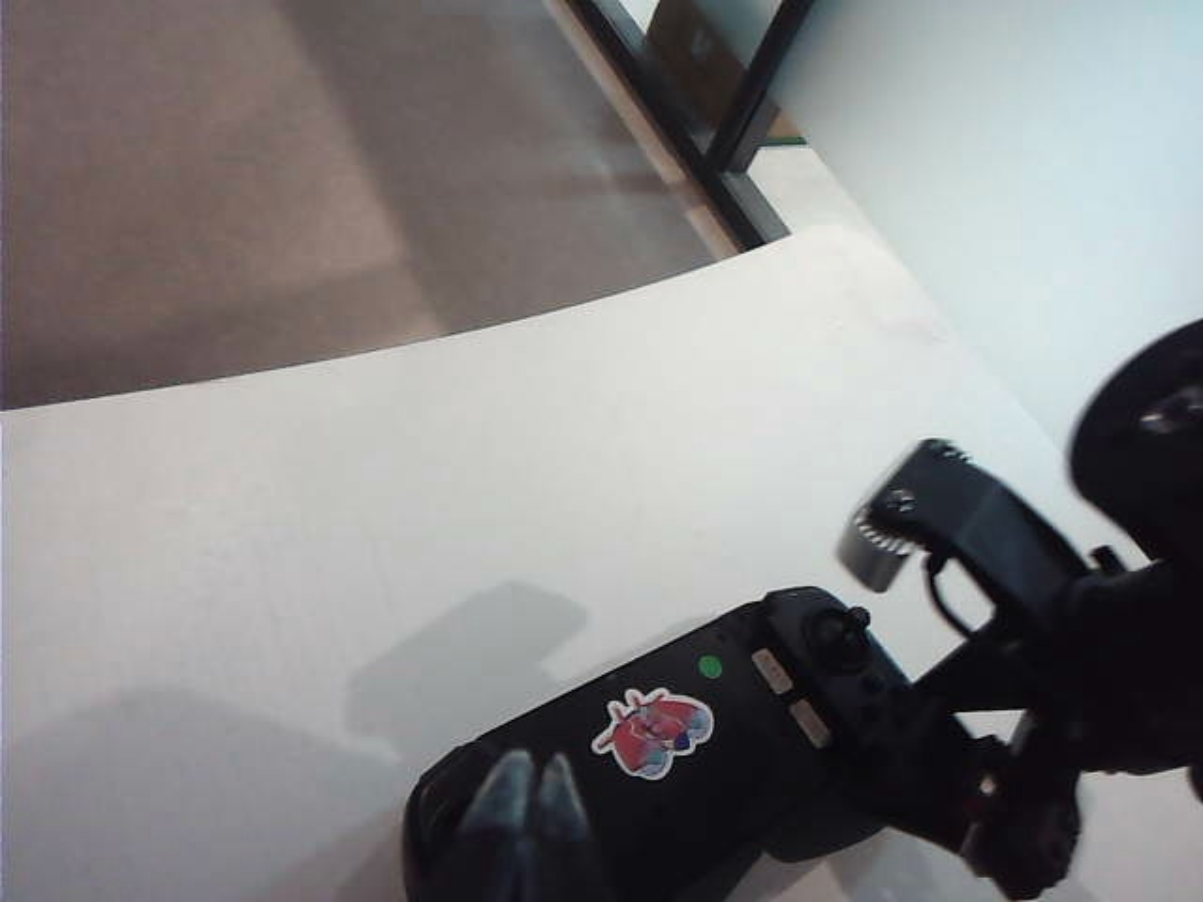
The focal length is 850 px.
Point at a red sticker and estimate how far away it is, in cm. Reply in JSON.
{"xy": [653, 728], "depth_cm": 33.3}
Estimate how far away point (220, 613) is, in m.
0.33
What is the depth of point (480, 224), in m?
1.57
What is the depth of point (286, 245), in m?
1.38
